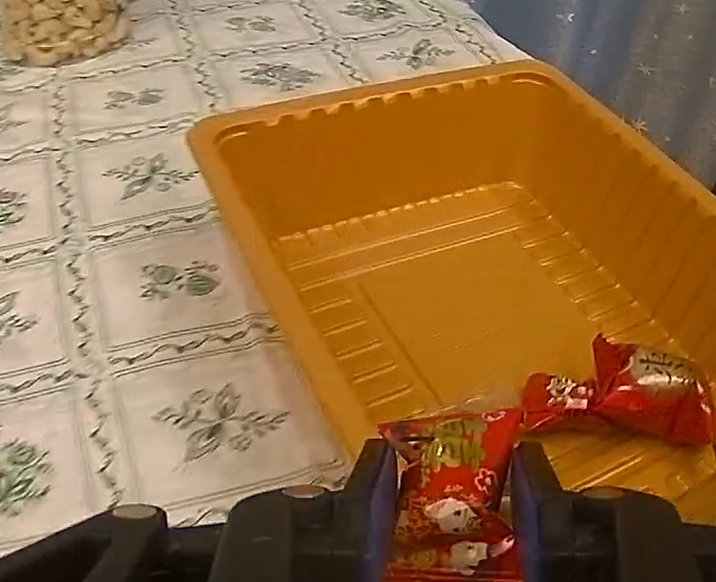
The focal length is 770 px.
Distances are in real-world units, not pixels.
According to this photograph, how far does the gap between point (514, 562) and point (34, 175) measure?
0.375 m

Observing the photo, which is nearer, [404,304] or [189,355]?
[189,355]

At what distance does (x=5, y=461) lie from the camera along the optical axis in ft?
0.941

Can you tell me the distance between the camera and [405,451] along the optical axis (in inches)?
5.89

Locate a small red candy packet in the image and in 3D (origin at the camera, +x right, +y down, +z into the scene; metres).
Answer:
(450, 506), at (0.016, 0.040, 0.138)

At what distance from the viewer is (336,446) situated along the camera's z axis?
11.98 inches

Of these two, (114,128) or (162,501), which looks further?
(114,128)

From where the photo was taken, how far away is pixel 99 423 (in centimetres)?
30.5

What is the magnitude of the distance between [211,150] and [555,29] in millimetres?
784

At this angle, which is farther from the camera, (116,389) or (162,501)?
(116,389)

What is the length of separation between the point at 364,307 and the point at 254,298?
52 mm

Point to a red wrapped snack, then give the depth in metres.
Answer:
(632, 396), 0.290 metres

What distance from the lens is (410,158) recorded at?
15.85 inches

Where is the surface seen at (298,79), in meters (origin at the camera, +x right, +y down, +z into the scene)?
(-0.042, -0.140, 0.503)

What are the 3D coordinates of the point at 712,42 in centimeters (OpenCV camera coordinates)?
(59.9, -43.0, 118.0)

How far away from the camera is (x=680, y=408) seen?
0.290 metres

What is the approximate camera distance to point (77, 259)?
1.224 feet

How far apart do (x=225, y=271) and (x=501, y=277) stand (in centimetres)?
13.6

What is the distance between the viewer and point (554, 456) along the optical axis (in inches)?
11.92

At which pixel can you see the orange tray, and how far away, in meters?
(477, 113), 0.408 meters
